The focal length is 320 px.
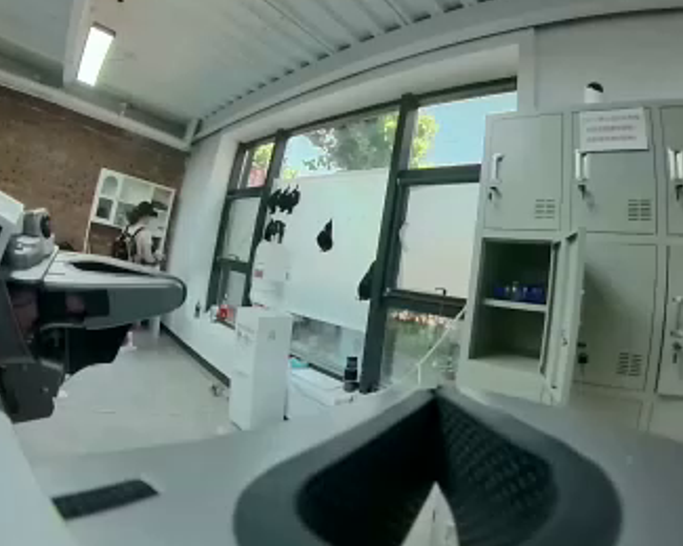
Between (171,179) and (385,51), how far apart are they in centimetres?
373.3

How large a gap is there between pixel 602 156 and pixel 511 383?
773mm

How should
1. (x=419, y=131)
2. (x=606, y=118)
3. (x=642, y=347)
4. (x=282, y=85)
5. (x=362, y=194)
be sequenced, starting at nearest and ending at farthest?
(x=642, y=347) → (x=606, y=118) → (x=419, y=131) → (x=362, y=194) → (x=282, y=85)

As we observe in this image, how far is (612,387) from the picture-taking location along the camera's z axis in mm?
660

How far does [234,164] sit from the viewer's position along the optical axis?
4.009 m

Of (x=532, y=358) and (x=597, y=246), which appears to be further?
(x=532, y=358)

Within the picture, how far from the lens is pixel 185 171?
451.8 centimetres

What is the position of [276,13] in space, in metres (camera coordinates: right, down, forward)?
(-0.581, -1.811, 1.906)

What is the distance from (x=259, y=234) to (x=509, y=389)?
295.9 centimetres

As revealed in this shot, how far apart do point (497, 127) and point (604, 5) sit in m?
1.080

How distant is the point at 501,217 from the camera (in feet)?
3.074

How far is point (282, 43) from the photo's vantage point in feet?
7.423

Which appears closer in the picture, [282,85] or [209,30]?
[209,30]

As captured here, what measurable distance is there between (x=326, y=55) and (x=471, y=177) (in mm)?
1659

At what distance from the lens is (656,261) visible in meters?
0.588

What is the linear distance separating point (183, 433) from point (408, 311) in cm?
171.0

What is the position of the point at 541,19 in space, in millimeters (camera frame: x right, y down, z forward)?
(1002, -1383, 1157)

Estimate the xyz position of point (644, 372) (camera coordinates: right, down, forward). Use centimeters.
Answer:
(78.7, 30.9, 60.0)

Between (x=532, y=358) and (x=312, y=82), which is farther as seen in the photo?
(x=312, y=82)

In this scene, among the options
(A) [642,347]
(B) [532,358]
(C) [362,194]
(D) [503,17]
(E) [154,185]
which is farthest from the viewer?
(E) [154,185]

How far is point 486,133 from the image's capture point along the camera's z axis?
0.990 metres

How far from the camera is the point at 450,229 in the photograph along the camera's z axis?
1875 millimetres

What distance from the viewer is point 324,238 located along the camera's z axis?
8.784 ft
